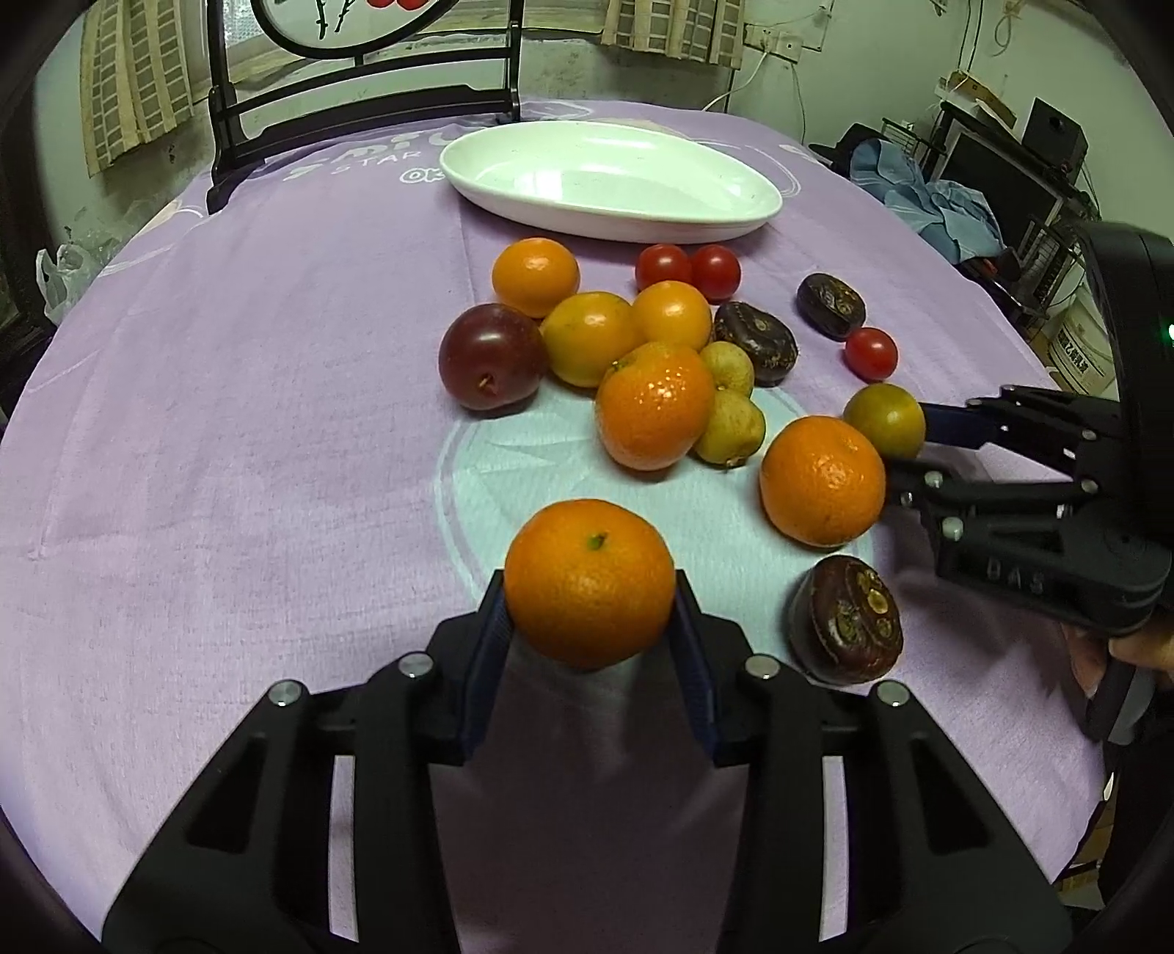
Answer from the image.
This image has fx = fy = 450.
depth from camera for the mandarin Its depth is about 9.6 centimeters.
depth from camera for the white dish Its depth is about 30.6 centimeters.
Can you tell whether the mandarin is broader than 10 centimeters? no
If you measured straight from the white dish near column 609, row 180 to the mandarin near column 589, row 584 with a ruler, what would you get? 32.8 centimeters
